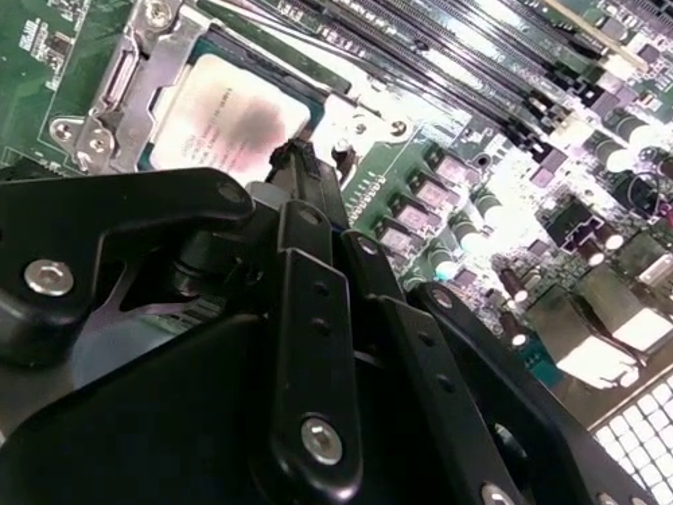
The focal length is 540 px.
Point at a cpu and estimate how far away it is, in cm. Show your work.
Position in the image: (220, 124)
Edges: (172, 100), (267, 159)
Size in pixels = √((267 - 172)² + (159 - 100)²) = 112 px
Actual size ≈ 3.5 cm
Depth = focal length · actual size / size in pixels = 540 · 3.5 / 112 = 16.9 cm
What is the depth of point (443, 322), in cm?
11.5
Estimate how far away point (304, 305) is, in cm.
8.8
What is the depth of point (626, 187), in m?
0.179
